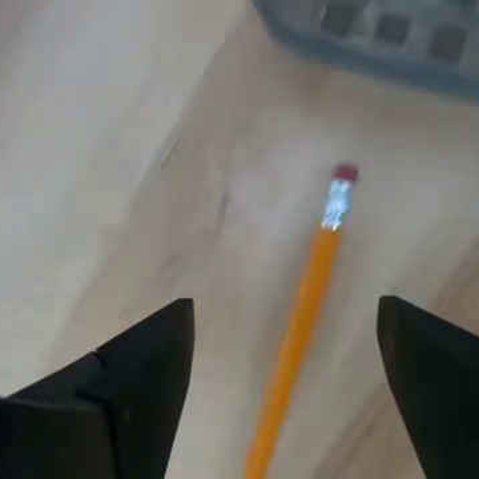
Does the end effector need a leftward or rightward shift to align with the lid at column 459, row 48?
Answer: right
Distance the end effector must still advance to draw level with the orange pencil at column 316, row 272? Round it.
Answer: 3 centimeters
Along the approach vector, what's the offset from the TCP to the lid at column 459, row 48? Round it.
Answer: 5 centimeters
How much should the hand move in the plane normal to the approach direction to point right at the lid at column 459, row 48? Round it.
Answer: right: 5 centimeters, then up: 7 centimeters
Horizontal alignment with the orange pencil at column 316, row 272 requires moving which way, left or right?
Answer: right
